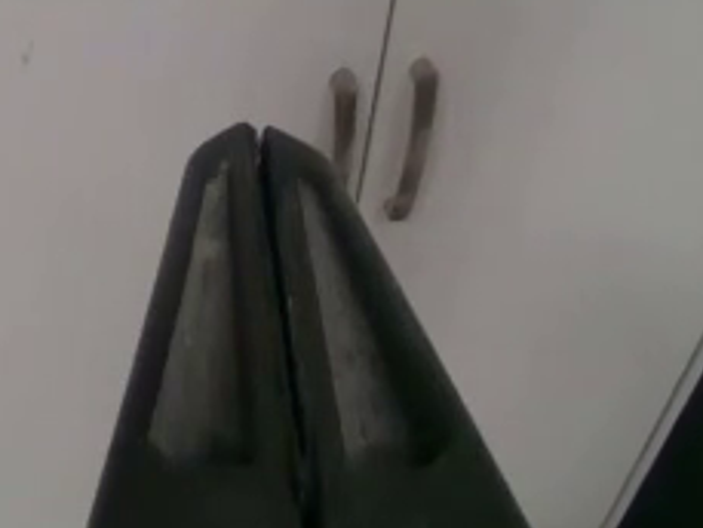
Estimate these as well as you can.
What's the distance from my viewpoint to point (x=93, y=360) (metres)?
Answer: 0.554 metres
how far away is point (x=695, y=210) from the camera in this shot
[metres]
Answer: 0.616 metres
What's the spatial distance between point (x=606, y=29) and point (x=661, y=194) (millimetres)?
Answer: 135 millimetres
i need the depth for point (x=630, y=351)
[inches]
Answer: 27.6 inches
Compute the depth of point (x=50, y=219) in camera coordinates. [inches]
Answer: 18.8 inches
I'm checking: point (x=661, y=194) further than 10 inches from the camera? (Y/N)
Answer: Y
